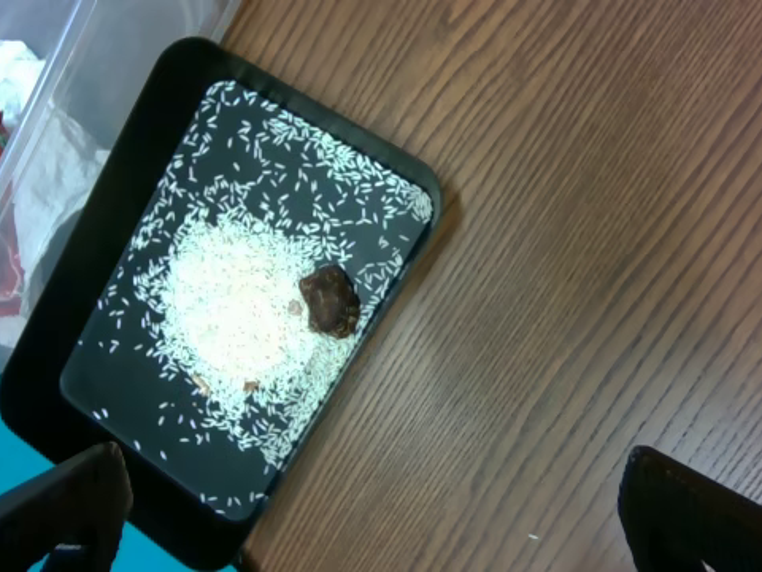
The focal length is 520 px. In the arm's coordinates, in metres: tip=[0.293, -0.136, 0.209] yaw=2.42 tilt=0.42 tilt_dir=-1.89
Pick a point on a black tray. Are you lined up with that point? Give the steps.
Black tray: pixel (64, 378)
Where the gripper would land: (436, 325)
Gap right in the image: about -0.257 m
Gap up in the image: about -0.045 m
Image right, in the arm's axes = (cos(yaw), sin(yaw)) = (cos(2.42), sin(2.42)) = (-0.751, 0.661)
Image up, in the arm's axes = (-sin(yaw), cos(yaw)) = (-0.661, -0.751)
Move = gap right * image right + gap up * image up = -0.257 * (-0.751, 0.661) + (-0.045) * (-0.661, -0.751) = (0.223, -0.136) m
Goal = tip + move = (0.293, -0.136) + (0.223, -0.136) = (0.516, -0.272) m
Length of the move = sqrt(0.223^2 + (-0.136)^2) = 0.261 m
Lined up (within 0.02 m)? 0.261 >= 0.02, so no
